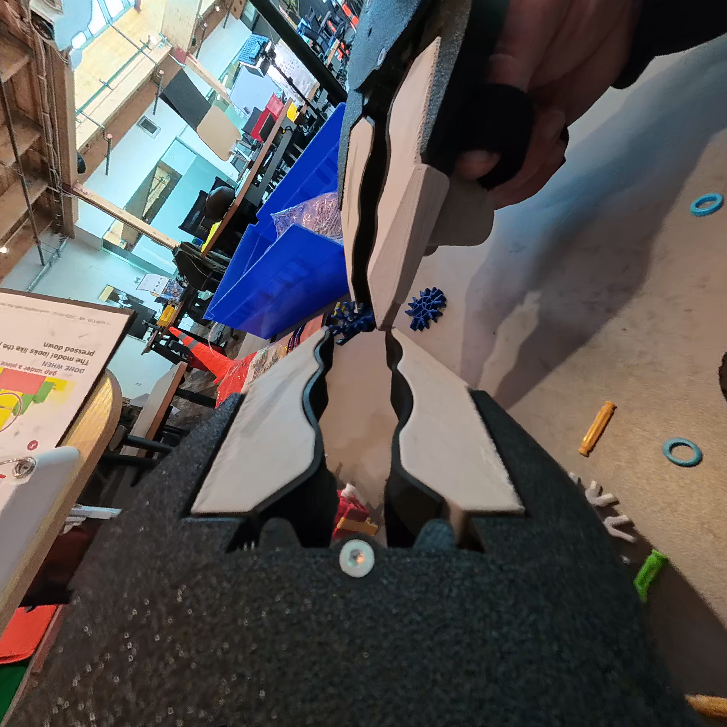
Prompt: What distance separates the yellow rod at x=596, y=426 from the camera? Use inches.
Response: 5.2 inches

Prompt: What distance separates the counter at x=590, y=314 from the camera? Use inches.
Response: 6.1 inches

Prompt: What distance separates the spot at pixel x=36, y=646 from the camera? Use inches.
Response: 44.3 inches

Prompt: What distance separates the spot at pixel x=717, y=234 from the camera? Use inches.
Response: 5.2 inches

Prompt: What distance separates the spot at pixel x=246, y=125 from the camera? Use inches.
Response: 120.1 inches

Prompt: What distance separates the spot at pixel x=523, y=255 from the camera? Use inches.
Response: 8.0 inches

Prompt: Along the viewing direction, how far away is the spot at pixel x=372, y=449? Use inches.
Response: 9.1 inches

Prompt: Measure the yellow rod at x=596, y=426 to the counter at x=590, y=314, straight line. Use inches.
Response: 2.4 inches

